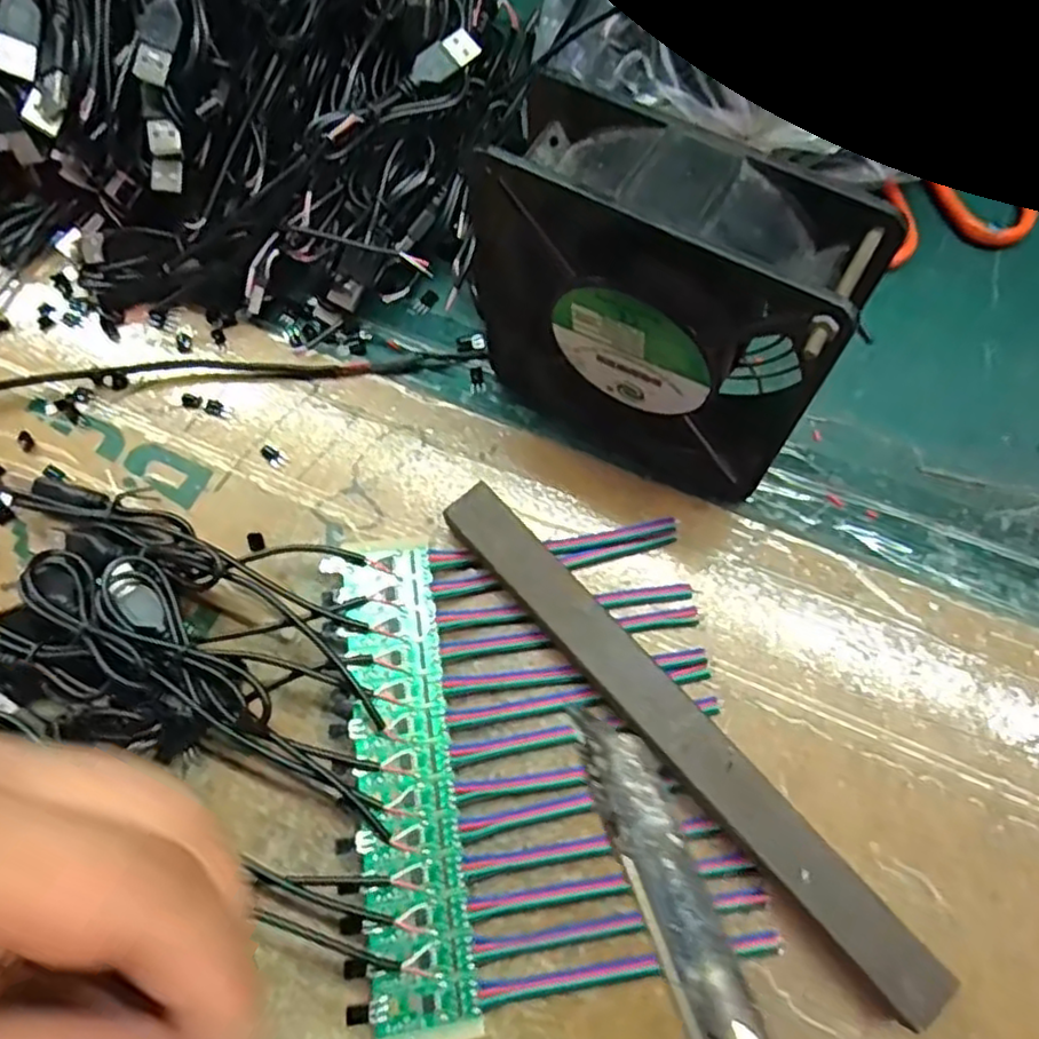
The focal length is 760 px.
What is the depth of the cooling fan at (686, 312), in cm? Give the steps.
Endpoints: (468, 164), (844, 351)
Actual size ~ 14.5 cm
Apparent size = sqrt((844 - 468)**2 + (351 - 164)**2) = 420 px
Depth = focal length * actual size / apparent size = 760 * 14.5 / 420 = 26.2 cm
